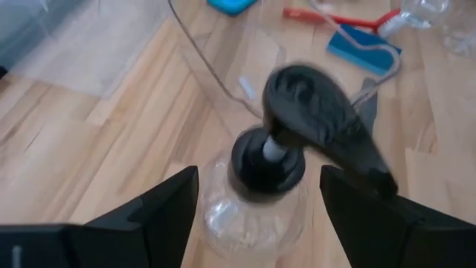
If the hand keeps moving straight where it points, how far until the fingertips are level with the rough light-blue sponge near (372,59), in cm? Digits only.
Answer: 29
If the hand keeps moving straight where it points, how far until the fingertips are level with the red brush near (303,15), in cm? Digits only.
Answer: 36
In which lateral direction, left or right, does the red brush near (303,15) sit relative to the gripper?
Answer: right
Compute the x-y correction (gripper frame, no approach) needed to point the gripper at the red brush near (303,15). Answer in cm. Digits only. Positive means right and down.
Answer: (10, -11)
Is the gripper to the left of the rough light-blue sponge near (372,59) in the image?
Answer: Yes
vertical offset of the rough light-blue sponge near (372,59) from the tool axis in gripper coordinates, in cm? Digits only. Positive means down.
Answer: -4
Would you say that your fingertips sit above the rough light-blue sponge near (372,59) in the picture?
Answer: No
